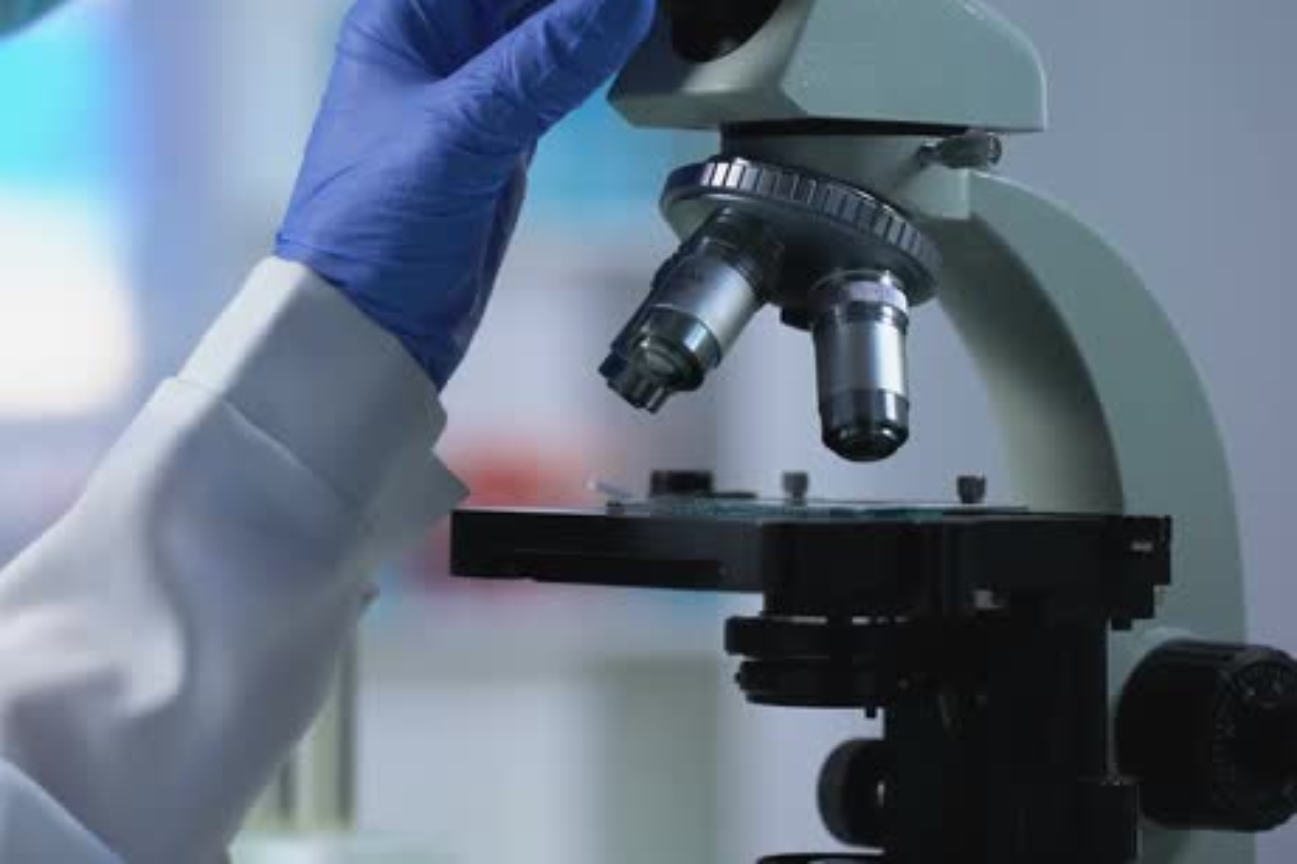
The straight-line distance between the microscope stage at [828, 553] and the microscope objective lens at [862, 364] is 4.0 cm.
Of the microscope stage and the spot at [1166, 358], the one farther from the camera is the spot at [1166, 358].
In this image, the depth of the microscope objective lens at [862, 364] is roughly 63.0 cm.
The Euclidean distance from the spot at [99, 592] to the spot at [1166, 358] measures 23.7 cm.
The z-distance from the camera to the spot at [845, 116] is 63.6 cm.
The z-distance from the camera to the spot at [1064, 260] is 69.7 cm.
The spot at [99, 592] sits 65.2 cm from the camera.
